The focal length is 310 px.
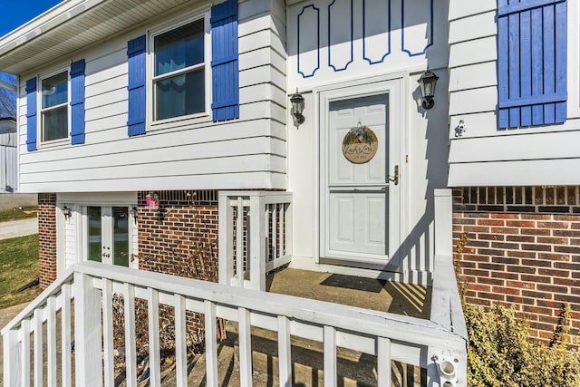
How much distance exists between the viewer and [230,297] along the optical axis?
4.53 ft

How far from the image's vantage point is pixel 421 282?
3.04 meters

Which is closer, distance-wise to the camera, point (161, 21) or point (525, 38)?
point (525, 38)

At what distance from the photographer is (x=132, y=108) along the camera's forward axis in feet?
14.7

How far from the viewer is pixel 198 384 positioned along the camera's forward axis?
7.73 feet

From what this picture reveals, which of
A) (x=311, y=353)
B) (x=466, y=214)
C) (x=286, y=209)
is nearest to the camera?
(x=311, y=353)

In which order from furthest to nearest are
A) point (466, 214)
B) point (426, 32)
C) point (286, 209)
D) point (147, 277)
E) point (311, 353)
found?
point (286, 209), point (426, 32), point (466, 214), point (311, 353), point (147, 277)

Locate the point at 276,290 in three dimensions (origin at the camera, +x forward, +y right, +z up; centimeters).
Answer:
(301, -13, -94)

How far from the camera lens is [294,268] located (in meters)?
3.72

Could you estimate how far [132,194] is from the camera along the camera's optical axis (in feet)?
16.2

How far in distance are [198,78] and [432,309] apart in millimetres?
3834

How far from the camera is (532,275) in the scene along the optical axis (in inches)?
90.5

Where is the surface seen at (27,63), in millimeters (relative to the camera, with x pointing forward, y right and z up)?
(5703, -4814, 2378)

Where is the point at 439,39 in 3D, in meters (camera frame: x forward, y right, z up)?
(2.99, 1.43, 1.48)

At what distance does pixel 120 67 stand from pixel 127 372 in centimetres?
448

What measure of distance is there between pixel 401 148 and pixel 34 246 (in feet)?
35.9

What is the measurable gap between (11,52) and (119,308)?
4730 mm

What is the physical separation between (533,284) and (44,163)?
289 inches

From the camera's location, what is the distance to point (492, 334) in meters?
2.18

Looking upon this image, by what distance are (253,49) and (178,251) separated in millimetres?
2714

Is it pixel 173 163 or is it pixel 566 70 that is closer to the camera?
pixel 566 70

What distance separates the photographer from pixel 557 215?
2230mm

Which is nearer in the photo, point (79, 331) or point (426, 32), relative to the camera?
point (79, 331)
